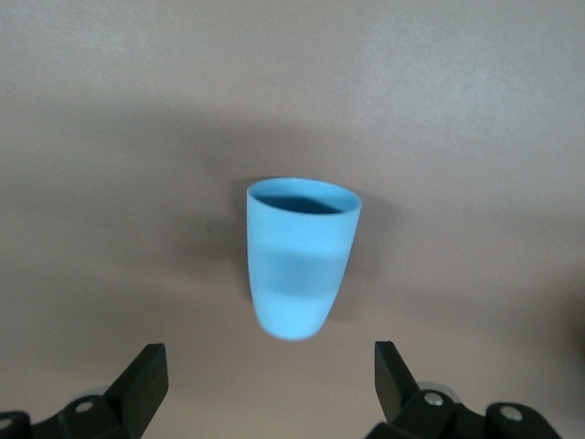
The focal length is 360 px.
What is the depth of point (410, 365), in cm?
31.0
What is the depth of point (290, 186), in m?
0.266
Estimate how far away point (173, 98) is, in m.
0.258
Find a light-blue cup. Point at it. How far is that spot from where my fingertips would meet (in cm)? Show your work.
Where the fingertips would meet: at (271, 349), depth ≈ 16.4 cm
Light-blue cup: at (302, 219), depth ≈ 20.4 cm
Forward = object depth − fingertip depth = 20.4 − 16.4 = 4.0 cm
Right of the fingertips ≈ 1.5 cm
Down from the fingertips ≈ -6.1 cm
Total distance = √(forward² + right² + down²) = √(4.0² + 1.5² + (-6.1)²) = 7.4 cm
